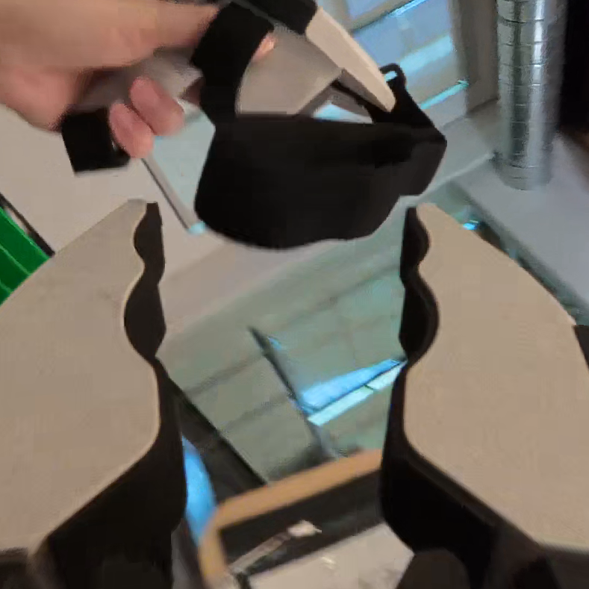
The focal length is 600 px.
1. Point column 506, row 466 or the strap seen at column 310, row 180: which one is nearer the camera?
Point column 506, row 466
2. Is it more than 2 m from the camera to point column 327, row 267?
Yes
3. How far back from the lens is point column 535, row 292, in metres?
0.099 m
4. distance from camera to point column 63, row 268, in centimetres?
10.4 cm
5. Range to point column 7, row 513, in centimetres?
6.8 cm
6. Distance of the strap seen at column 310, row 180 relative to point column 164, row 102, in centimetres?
12.9 cm
